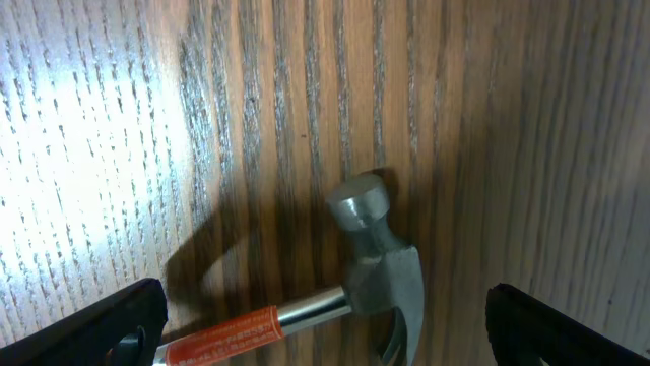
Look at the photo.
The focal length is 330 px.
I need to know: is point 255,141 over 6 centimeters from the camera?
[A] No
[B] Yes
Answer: B
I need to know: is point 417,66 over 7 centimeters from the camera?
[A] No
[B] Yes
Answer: B
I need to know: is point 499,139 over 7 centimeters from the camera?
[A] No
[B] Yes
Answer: B
